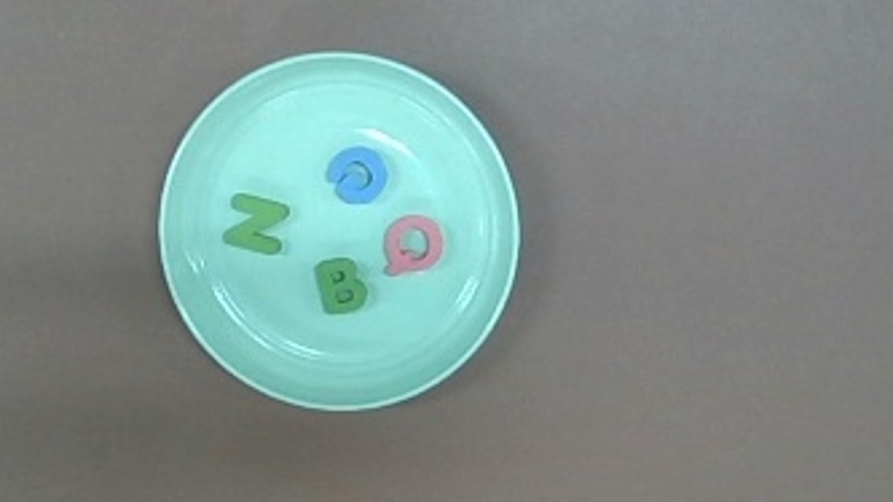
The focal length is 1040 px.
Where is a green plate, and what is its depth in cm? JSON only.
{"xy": [336, 205], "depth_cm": 59.1}
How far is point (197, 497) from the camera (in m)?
0.63
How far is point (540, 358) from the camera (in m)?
0.61
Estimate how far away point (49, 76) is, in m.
0.58
